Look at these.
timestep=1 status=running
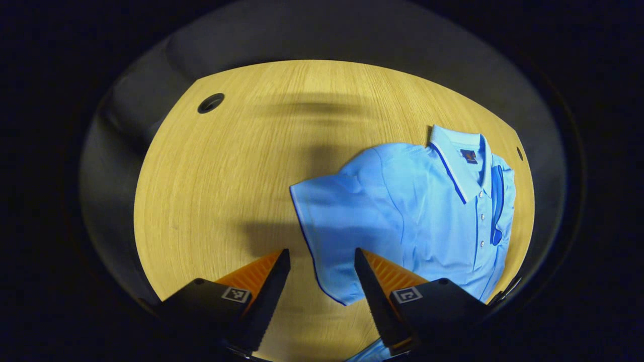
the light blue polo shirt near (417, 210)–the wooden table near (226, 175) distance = 0.221 m.
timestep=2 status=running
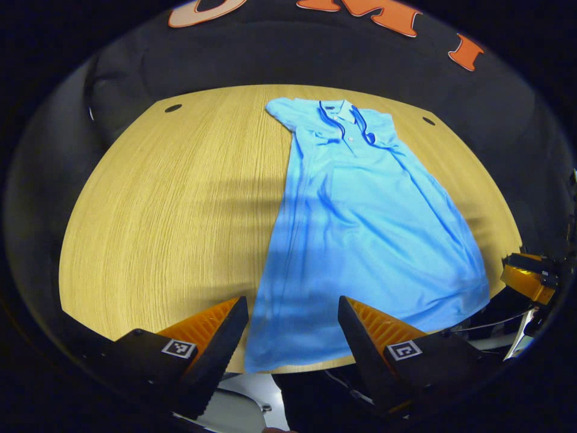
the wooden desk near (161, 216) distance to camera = 0.234 m.
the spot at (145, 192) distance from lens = 0.255 m.
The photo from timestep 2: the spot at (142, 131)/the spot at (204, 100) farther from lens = The spot at (204, 100).
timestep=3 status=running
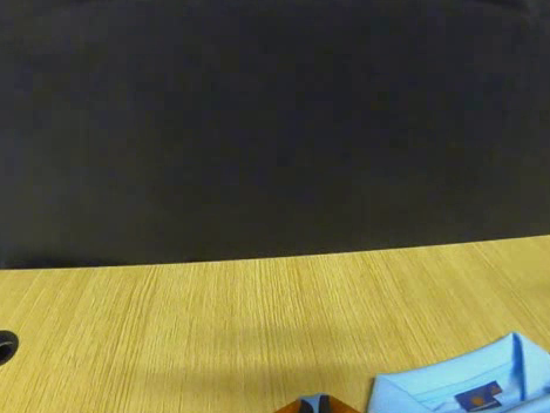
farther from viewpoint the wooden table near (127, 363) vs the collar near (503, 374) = The wooden table.
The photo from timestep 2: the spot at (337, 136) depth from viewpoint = 0.307 m.
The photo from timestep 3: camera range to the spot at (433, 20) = 0.248 m.
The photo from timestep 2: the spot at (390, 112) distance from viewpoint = 0.449 m.
